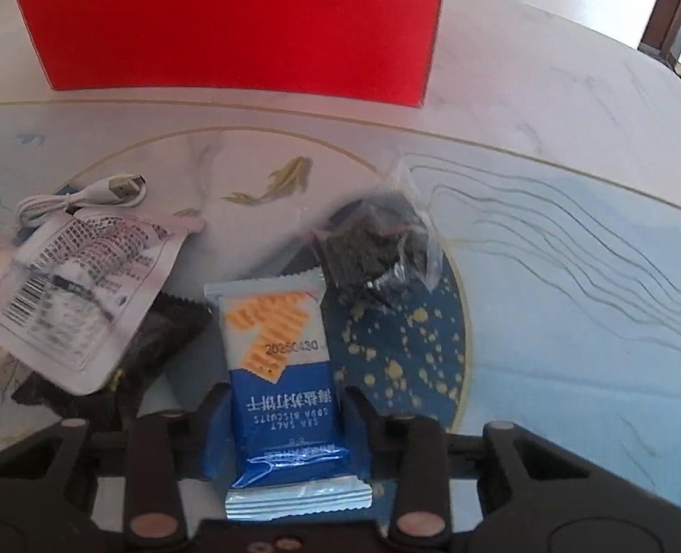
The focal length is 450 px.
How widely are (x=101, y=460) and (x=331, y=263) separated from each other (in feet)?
0.407

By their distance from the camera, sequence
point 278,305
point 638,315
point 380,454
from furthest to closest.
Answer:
point 638,315 → point 278,305 → point 380,454

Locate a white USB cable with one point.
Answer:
[87,197]

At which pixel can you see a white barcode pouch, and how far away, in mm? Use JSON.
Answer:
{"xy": [87, 294], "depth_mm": 144}

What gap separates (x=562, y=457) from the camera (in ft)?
0.245

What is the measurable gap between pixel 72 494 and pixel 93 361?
82 millimetres

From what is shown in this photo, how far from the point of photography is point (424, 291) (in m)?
0.206

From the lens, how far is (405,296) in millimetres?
204

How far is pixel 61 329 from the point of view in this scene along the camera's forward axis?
134 mm

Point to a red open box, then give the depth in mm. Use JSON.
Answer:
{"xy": [233, 20], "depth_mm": 234}

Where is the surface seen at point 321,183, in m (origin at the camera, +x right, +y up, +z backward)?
(-0.009, 0.050, -0.239)

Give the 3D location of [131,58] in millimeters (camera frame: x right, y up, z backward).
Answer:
(-138, 152, -259)

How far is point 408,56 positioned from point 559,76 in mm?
176

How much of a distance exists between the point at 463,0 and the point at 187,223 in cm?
38.2

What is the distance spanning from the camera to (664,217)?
253 millimetres

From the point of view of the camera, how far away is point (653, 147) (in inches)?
11.63

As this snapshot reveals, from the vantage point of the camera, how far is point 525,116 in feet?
0.951

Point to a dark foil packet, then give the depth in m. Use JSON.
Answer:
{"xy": [160, 349], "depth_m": 0.159}

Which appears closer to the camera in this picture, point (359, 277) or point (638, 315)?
point (359, 277)

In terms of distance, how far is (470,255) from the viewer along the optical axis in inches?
8.65

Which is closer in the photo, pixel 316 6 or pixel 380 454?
pixel 380 454
